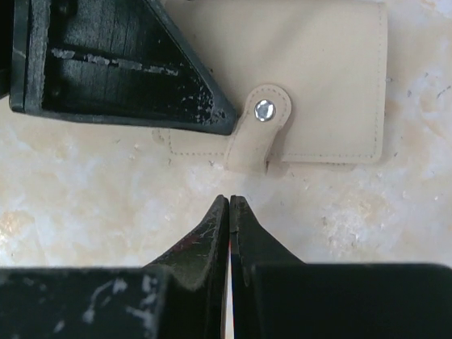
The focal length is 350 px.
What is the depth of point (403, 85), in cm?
17.0
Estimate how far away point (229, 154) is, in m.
0.166
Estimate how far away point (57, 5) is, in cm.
11.6
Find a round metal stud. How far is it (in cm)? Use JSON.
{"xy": [265, 110], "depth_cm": 15.9}
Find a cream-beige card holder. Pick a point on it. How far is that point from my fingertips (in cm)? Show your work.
Where the fingertips would meet: at (232, 202), depth ≈ 14.9 cm
Cream-beige card holder: at (292, 52), depth ≈ 15.9 cm
Forward = object depth - fingertip depth = 15.9 - 14.9 = 1.0 cm
Right of the fingertips ≈ 2.7 cm
Down from the fingertips ≈ -6.7 cm
Straight-line distance = sqrt(forward^2 + right^2 + down^2) = sqrt(1.0^2 + 2.7^2 + (-6.7)^2) = 7.3 cm
